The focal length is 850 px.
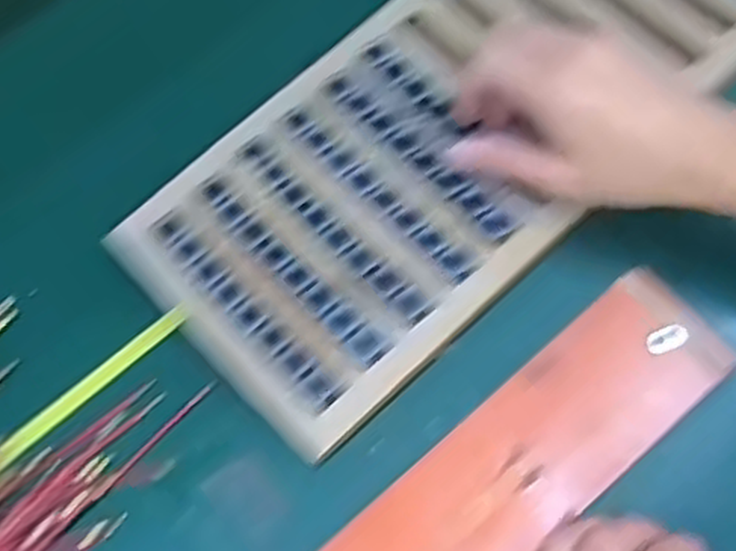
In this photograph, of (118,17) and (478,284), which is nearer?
(478,284)

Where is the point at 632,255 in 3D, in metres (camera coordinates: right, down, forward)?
(0.143, -0.011, 0.453)

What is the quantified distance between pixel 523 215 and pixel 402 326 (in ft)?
0.286

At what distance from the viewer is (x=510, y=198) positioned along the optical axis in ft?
1.473

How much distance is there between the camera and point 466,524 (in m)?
0.427

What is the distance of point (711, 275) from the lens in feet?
1.463

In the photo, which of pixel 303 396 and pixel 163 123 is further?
pixel 163 123

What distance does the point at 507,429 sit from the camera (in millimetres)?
433

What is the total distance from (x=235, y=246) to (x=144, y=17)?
1.166 ft

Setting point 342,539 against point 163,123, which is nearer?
point 342,539

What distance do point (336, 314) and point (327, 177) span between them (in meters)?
0.081

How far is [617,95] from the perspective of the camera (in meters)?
0.413

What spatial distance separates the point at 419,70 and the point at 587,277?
15.3 cm

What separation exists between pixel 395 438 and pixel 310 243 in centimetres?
11.3

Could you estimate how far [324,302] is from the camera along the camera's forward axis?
44.7 centimetres

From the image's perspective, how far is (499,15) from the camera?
50.6cm

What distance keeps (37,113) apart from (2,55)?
0.052m

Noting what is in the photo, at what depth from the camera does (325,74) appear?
49.5 centimetres

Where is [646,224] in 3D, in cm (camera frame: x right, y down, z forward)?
(14.8, -2.7, 44.8)

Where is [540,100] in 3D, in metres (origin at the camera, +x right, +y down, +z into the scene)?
(0.085, -0.087, 0.418)

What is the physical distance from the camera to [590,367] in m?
0.438
